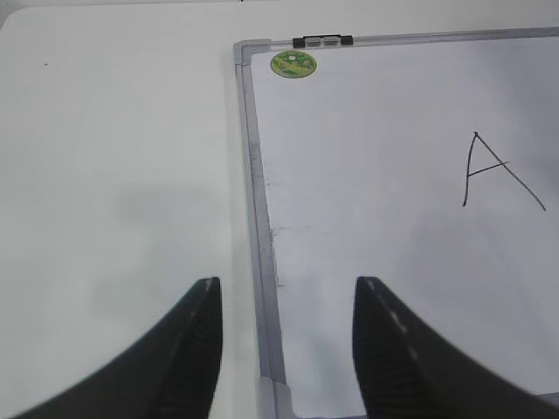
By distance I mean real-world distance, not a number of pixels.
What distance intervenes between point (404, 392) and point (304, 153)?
0.338m

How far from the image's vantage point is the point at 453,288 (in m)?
0.325

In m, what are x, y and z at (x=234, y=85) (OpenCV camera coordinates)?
(-0.049, -0.120, 0.467)

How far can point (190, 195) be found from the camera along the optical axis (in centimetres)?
37.8

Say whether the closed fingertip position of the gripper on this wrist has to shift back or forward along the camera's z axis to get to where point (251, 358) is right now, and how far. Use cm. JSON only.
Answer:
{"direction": "forward", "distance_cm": 17.2}

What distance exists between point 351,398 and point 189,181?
8.69 inches

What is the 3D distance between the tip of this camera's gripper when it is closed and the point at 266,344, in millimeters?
191

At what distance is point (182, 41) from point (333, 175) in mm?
265

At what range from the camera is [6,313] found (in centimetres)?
31.2

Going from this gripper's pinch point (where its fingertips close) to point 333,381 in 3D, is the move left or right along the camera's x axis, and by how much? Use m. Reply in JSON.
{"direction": "right", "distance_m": 0.033}

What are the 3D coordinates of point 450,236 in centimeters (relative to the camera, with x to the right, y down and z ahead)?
(13.9, 3.4, 35.2)

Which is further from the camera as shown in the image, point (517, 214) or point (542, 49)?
point (542, 49)

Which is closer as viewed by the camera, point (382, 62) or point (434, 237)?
point (434, 237)

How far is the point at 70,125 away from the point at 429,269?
0.360m

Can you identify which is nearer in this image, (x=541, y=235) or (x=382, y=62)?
(x=541, y=235)

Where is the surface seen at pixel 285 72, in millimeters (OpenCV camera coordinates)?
(6, -138, 480)

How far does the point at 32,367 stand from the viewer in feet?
0.950

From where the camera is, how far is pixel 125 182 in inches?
15.18

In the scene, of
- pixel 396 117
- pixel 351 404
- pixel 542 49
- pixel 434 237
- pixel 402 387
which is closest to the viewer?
pixel 402 387

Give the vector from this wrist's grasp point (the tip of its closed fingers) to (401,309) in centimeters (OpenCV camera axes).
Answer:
(2.5, -0.6, -2.3)

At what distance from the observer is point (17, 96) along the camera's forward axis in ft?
1.493

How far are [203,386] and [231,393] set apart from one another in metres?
0.201

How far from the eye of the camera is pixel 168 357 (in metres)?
0.078

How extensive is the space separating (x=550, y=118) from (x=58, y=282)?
18.71 inches

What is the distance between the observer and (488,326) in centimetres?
30.7

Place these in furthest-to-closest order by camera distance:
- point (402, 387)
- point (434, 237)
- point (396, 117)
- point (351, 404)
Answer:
1. point (396, 117)
2. point (434, 237)
3. point (351, 404)
4. point (402, 387)

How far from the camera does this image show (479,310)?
12.37 inches
